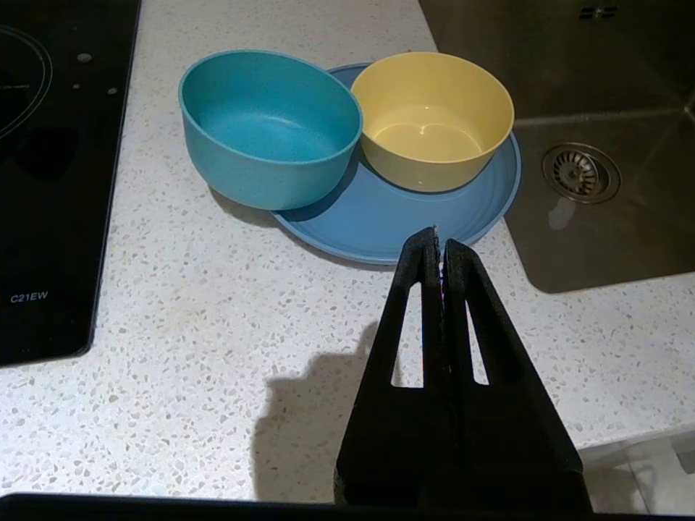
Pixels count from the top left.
Comparing the spot at (583, 61) with the spot at (678, 359), the object at greater depth is the spot at (583, 61).
The camera is separated from the blue plate at (389, 217) by 349 millimetres.
Measured from the camera, the spot at (177, 221) sits behind the spot at (225, 447) by 88 millimetres.
As the crow flies, the spot at (316, 396) to the blue plate at (389, 217) is 139 millimetres.
The spot at (38, 445) sits 273 millimetres from the camera.
The camera sees the spot at (316, 396) at a depth of 287 millimetres.
The estimated depth of the spot at (141, 323) from the camera is 315 millimetres.
